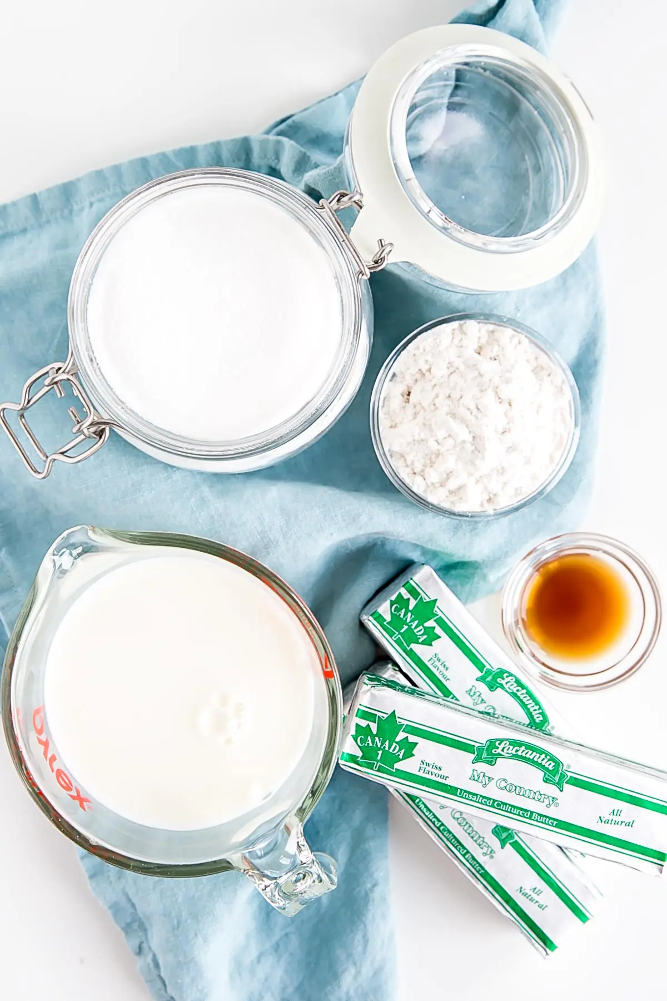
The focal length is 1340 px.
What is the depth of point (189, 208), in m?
0.436
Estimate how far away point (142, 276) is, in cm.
43.2
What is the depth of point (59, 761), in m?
0.430
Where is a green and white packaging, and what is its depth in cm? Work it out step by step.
Location: (507, 864)
Edge pixels: (345, 694), (573, 928)
Span in pixels = √((573 − 345)² + (928 − 694)²) = 327 px
Real span ≈ 11.8 cm
Depth = focal length × real span ÷ span in pixels = 1340 × 11.8 ÷ 327 = 48.4 cm
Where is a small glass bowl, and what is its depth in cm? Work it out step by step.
Location: (542, 485)
Edge pixels: (370, 417), (580, 417)
Span in pixels = 580 − 370 = 210 px
Real span ≈ 7.4 cm
Depth = focal length × real span ÷ span in pixels = 1340 × 7.4 ÷ 210 = 47.2 cm
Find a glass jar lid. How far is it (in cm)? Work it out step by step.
Location: (475, 159)
Edge pixels: (395, 45), (553, 275)
Span in pixels = √((553 − 395)² + (275 − 45)²) = 279 px
Real span ≈ 9.0 cm
Depth = focal length × real span ÷ span in pixels = 1340 × 9.0 ÷ 279 = 43.2 cm
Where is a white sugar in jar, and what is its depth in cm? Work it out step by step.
Location: (219, 320)
Edge pixels: (117, 205), (318, 434)
Span in pixels = √((318 − 117)² + (434 − 205)²) = 305 px
Real span ≈ 9.8 cm
Depth = focal length × real span ÷ span in pixels = 1340 × 9.8 ÷ 305 = 43.1 cm
